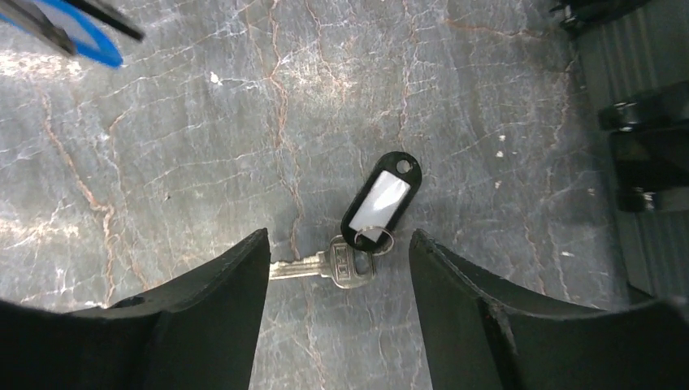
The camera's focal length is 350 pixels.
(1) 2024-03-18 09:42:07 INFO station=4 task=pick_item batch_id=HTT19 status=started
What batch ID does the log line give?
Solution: HTT19
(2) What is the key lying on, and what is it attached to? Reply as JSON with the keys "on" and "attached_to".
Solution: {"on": "grey cracked-looking surface", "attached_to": "black tag with a white label, by a wire ring"}
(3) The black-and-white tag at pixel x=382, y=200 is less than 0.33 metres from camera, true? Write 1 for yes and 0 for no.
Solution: 1
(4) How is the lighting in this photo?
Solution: Dim, with reflections on the surface
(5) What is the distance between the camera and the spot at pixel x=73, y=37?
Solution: around 0.156 metres
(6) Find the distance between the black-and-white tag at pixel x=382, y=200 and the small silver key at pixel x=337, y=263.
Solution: around 0.036 metres
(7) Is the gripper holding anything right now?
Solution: No, its two dark fingers are open and not holding anything.
